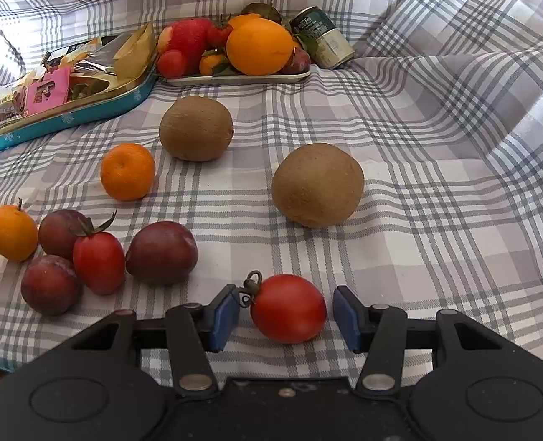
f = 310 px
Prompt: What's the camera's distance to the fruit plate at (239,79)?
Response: 33 cm from the camera.

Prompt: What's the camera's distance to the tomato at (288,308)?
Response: 14 cm from the camera.

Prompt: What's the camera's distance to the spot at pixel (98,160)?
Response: 26 cm from the camera.

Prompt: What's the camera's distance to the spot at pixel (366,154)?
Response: 25 cm from the camera.

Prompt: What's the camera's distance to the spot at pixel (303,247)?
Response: 19 cm from the camera.

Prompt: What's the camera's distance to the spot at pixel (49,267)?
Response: 15 cm from the camera.

